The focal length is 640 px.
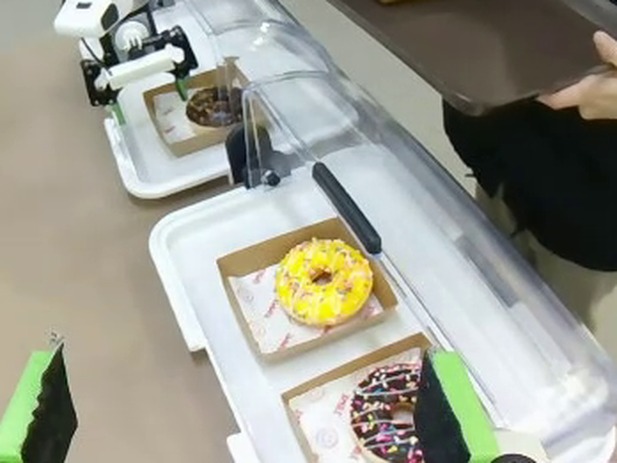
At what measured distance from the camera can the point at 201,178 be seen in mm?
738

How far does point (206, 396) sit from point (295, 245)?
0.600 ft

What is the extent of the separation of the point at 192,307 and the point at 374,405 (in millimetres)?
215

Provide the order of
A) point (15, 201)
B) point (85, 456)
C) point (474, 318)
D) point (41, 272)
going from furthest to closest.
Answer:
point (15, 201), point (41, 272), point (474, 318), point (85, 456)

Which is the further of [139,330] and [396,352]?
[139,330]

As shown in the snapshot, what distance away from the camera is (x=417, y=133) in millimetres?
2139

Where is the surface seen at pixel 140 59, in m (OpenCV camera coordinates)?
(-0.184, -0.191, 0.675)

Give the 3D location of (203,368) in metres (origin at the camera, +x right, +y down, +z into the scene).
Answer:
(-0.099, 0.132, 0.602)

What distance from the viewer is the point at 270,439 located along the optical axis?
53.7 centimetres

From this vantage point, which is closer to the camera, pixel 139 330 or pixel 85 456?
pixel 85 456

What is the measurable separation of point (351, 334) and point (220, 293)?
0.142 metres

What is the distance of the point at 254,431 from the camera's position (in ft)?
1.773

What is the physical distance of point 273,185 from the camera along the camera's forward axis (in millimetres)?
712

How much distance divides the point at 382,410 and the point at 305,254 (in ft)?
0.612

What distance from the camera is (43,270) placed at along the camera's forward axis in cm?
69.5

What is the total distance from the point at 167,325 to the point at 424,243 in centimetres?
27.8

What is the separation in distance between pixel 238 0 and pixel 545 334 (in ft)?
2.470

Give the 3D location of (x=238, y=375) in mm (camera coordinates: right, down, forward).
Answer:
(-62, 133, 580)

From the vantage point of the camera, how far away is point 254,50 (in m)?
0.925

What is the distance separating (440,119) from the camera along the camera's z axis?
7.148 feet

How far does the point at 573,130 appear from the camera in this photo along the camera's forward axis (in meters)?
0.671

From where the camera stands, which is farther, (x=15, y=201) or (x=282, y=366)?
(x=15, y=201)

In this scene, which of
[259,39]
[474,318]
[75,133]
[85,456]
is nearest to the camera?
[85,456]
